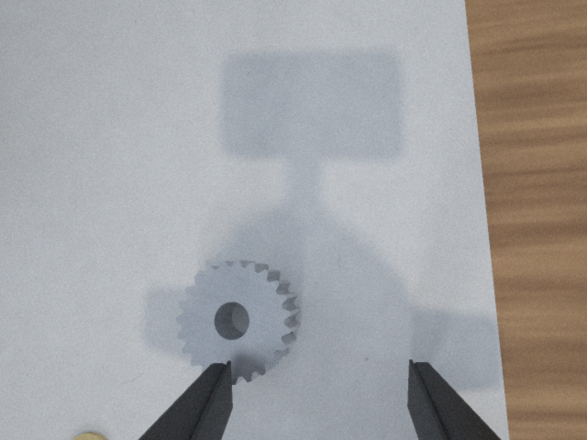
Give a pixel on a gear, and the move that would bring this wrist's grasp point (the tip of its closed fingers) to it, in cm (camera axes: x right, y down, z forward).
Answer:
(219, 329), offset (-3.6, -1.5, 1.3)

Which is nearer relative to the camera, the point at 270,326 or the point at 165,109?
the point at 270,326

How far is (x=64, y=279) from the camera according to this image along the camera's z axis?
17.8 cm

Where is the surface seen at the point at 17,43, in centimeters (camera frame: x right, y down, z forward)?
(-13.6, -8.8, 20.4)

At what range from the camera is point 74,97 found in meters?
0.191

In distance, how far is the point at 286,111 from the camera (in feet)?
0.529

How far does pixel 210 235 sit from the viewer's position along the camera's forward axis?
16.3 centimetres

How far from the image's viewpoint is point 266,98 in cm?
16.5

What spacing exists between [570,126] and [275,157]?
4.39 inches

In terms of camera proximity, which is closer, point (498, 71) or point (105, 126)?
point (498, 71)

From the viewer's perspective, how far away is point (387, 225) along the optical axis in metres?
0.144

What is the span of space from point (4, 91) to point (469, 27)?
0.218m

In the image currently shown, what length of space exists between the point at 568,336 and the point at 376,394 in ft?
0.226

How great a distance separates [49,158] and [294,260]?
5.02 inches

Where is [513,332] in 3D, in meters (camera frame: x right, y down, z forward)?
(0.077, 0.039, 0.128)

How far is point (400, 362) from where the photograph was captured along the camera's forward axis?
0.136 metres

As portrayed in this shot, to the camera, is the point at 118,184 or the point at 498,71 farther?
the point at 118,184

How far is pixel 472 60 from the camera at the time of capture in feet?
0.474
